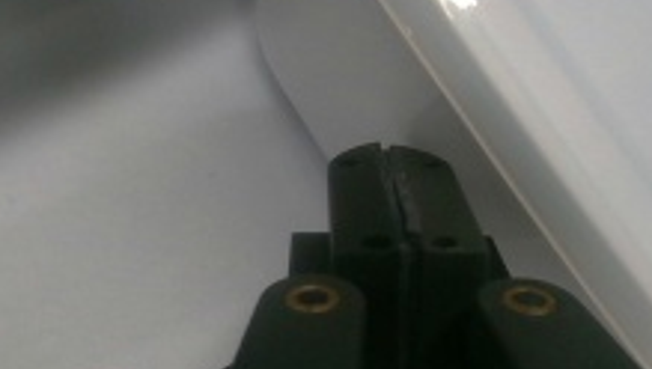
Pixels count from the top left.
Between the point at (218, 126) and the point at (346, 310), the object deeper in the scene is the point at (218, 126).
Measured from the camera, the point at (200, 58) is 139mm away.
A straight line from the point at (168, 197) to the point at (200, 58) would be 32mm long.
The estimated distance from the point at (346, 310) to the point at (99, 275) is 63mm.
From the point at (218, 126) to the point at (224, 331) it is 42mm.
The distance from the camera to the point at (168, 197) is 127mm.
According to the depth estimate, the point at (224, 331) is 122mm from the camera.
